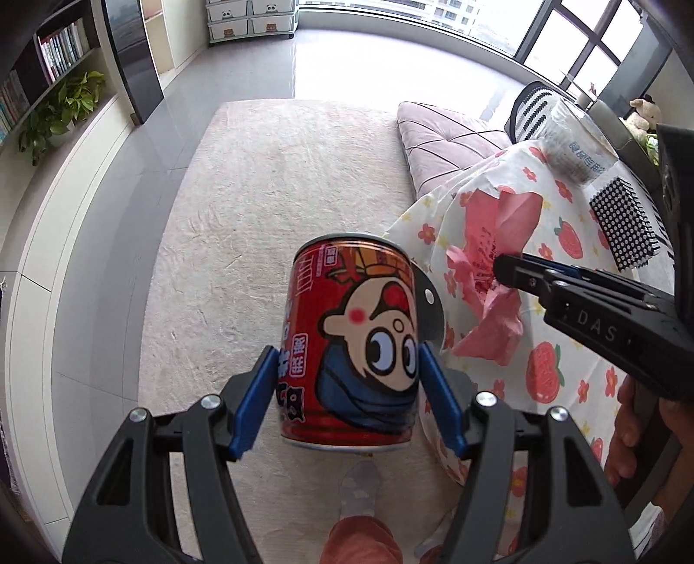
> Depth of the spot at (294, 117) from the viewer, in inches? Return JSON.
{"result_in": 35.4}
> What's the depth of the spot at (298, 372) in this frame, in inches? Return JSON.
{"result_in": 3.7}
> How far does the camera sit from the spot at (270, 185), in inches? Return JSON.
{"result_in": 30.0}
> Measure the spot at (240, 88) to the spot at (298, 372), straight line. Give it in inches. Return JSON.
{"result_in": 57.1}
> The spot at (538, 144) to the spot at (270, 185), how far, in inches? Return JSON.
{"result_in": 29.3}
